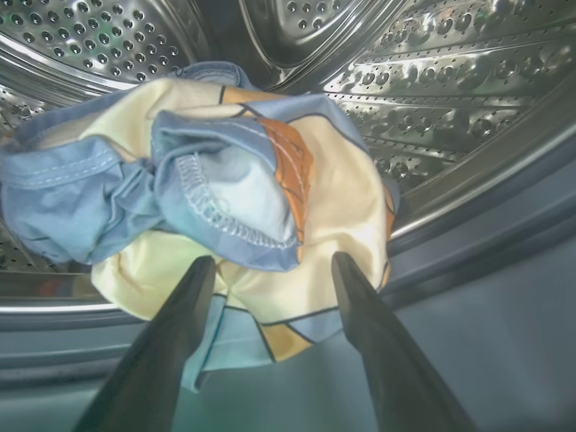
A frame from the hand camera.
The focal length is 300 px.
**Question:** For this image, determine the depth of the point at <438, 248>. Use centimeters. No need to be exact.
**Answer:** The point at <438, 248> sits about 12 centimeters away.

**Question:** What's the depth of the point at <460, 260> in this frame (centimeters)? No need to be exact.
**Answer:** I'd estimate 11 centimeters.

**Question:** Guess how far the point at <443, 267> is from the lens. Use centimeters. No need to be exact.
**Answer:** About 12 centimeters from the camera.

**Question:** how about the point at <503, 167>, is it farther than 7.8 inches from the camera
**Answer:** No

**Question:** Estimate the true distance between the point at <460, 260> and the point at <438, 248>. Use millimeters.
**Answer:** Roughly 9 millimeters in a straight line.

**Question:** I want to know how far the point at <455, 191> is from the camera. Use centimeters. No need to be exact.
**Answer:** That's 12 centimeters.

